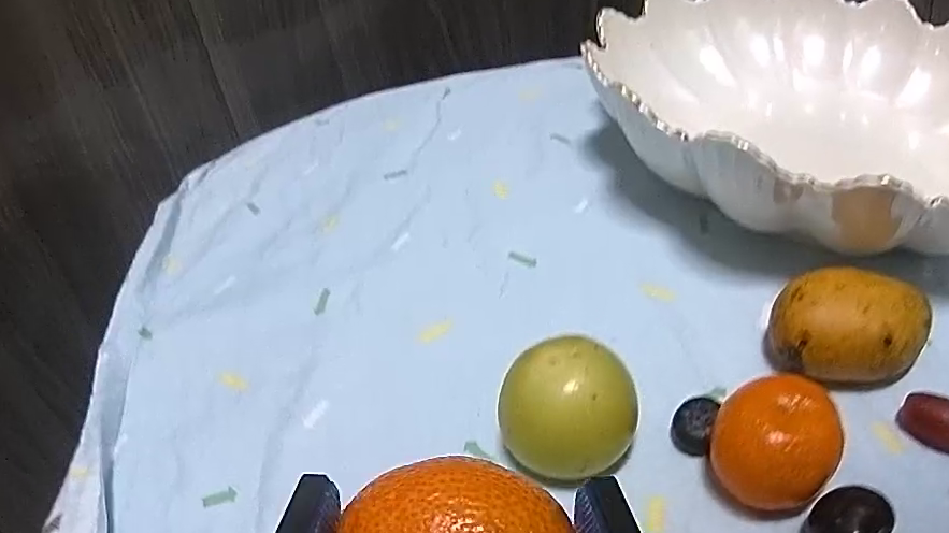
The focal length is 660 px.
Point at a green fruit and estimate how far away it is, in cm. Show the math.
Position in the image: (569, 397)
Opposite edges: (567, 335), (567, 479)
Span in pixels = 479 − 335 = 144 px
Real span ≈ 4.7 cm
Distance from the camera = focal length × real span / span in pixels = 660 × 4.7 / 144 = 21.5 cm
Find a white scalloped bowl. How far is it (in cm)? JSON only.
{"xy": [843, 125], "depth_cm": 35.4}
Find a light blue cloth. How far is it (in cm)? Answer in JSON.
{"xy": [330, 304], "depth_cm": 31.3}
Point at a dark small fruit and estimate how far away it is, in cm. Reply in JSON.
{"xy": [849, 522], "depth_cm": 16.7}
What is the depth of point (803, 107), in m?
0.376
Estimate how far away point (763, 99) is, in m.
0.389
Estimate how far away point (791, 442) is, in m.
0.183
